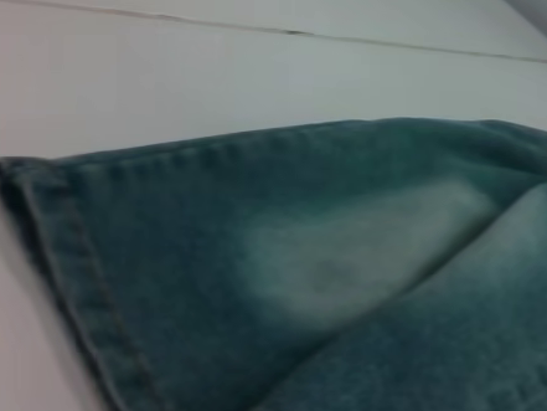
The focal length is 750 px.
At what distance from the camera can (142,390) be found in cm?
24.7

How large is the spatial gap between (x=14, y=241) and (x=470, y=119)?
39.5cm

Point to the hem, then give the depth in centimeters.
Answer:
(66, 248), 27.9 centimeters

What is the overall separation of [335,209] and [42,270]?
0.485 ft

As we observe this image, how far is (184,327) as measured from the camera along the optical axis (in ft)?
0.903

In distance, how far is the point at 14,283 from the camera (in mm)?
260

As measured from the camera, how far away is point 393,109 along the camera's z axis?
51.9cm

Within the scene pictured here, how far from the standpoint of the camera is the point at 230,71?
44.6 cm

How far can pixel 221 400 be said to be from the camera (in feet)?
0.842

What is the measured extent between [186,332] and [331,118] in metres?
0.225

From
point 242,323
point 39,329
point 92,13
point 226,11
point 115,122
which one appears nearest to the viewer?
point 39,329

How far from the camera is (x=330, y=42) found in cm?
55.4

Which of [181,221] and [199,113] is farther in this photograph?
[199,113]

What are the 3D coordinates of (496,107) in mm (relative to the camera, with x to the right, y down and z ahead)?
(187, -82, 625)

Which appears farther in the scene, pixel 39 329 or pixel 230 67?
pixel 230 67

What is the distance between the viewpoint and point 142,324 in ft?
0.882

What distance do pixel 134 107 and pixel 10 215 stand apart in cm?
10.9

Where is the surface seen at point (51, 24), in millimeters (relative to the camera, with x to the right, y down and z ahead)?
(-113, -93, 390)
